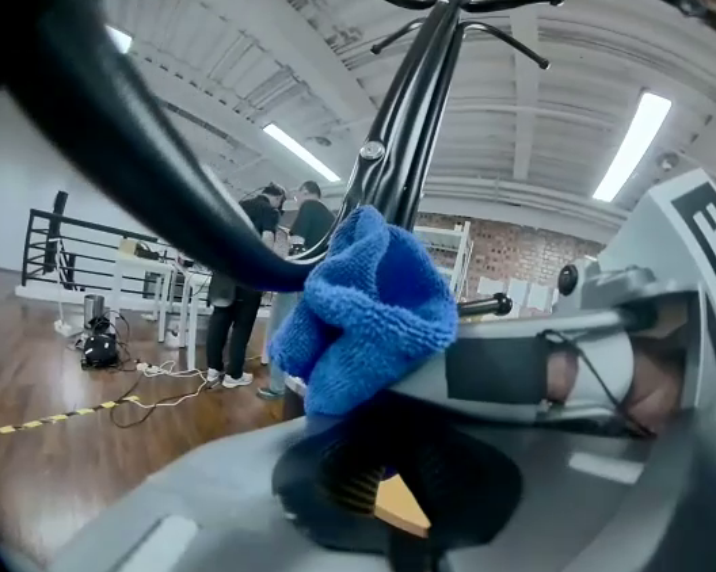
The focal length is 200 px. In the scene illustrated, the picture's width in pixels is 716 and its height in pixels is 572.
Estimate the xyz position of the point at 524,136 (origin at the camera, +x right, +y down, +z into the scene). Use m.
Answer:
(1.403, -1.381, 1.233)

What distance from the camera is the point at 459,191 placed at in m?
2.33

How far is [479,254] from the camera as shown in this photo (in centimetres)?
236.7

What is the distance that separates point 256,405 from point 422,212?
3.05 m

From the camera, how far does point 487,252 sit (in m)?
2.31

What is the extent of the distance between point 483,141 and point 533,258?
1.52 m

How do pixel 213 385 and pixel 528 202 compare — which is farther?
pixel 528 202

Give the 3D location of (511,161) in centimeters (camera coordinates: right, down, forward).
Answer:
(176.2, -153.3, 182.4)

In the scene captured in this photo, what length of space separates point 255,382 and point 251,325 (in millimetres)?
537

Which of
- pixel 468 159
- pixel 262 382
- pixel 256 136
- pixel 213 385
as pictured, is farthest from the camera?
pixel 256 136

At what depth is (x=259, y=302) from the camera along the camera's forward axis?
1.56m

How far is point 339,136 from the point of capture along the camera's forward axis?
8.163 feet

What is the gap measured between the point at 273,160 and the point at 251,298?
2.77 metres

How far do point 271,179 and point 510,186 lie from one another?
4.28 m

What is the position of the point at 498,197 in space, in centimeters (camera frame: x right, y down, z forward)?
(168.4, -113.7, 206.3)

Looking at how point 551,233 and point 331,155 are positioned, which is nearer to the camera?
point 551,233

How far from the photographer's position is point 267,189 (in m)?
1.55

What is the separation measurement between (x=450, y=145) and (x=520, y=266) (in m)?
1.73

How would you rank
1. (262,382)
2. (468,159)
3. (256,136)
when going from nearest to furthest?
(262,382)
(468,159)
(256,136)

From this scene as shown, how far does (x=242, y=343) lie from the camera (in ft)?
4.87

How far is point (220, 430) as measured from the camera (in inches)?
39.19

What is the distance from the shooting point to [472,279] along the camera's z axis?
2378 millimetres

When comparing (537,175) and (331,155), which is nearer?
(537,175)
